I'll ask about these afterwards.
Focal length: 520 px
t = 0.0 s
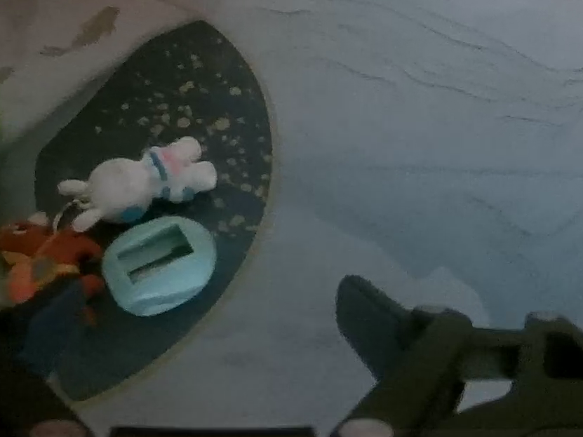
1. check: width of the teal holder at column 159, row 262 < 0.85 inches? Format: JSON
{"value": false}
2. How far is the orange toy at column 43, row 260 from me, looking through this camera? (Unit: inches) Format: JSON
{"value_in": 6.7}
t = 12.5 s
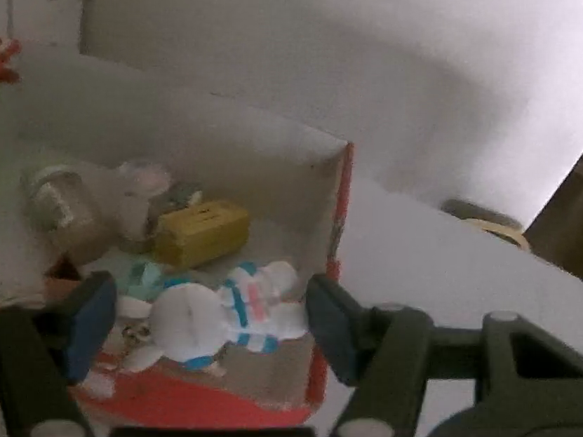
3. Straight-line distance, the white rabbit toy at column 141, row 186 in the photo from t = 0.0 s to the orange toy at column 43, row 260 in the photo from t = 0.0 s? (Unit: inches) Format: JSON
{"value_in": 1.7}
